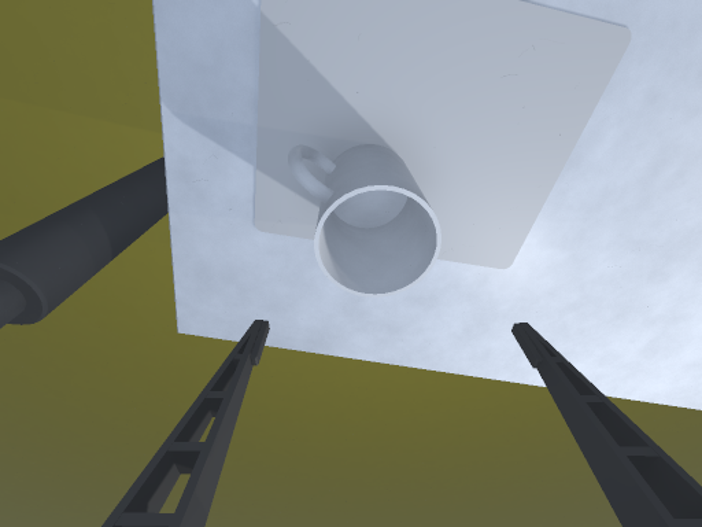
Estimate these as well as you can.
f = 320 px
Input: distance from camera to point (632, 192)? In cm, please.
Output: 31.6 cm.
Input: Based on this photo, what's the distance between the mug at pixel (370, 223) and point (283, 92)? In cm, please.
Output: 13.8 cm.
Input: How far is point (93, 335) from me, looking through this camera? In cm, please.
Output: 159.1 cm.
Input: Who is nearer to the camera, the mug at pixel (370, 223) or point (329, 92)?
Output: Point (329, 92).
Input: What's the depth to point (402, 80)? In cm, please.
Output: 26.0 cm.
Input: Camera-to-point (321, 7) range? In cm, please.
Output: 23.5 cm.
